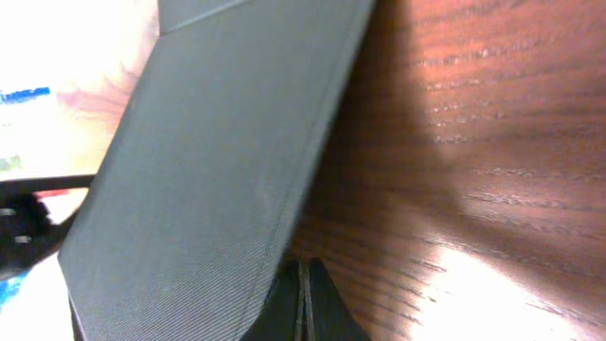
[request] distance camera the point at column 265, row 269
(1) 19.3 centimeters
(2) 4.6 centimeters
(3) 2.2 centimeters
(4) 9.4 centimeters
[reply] 4
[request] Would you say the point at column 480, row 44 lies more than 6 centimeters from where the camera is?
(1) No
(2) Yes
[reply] 2
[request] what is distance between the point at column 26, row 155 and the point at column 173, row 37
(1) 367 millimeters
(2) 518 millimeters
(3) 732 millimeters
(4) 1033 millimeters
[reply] 4
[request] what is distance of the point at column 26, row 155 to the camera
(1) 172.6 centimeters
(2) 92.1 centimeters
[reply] 2
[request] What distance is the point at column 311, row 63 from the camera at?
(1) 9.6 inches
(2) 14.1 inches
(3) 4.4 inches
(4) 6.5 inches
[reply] 3
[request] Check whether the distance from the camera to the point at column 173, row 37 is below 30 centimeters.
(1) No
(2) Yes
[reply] 2
